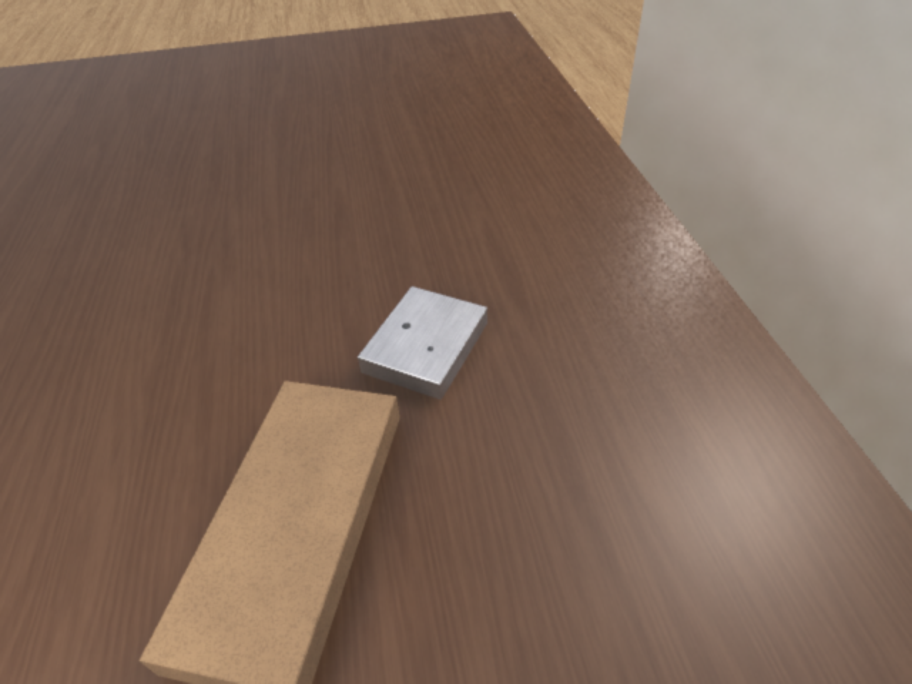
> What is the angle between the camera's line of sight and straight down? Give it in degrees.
44
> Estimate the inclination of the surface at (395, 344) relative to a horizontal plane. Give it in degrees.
0
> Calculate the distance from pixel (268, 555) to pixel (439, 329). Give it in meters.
0.206
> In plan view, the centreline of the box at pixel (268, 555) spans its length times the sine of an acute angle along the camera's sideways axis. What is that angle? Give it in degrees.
14
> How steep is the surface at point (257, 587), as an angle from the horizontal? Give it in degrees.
0
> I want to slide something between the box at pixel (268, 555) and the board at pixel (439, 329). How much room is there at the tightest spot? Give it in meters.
0.027
